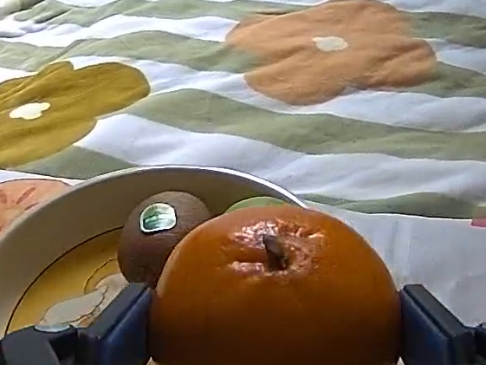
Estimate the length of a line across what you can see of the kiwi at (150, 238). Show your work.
Real size ≈ 5.6 cm
Opposite edges: (122, 273), (188, 193)
Size in pixels = √((188 - 122)² + (273 - 193)²) = 104 px
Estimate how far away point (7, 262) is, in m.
0.33
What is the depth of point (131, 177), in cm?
36.8
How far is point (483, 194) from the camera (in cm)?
62.5
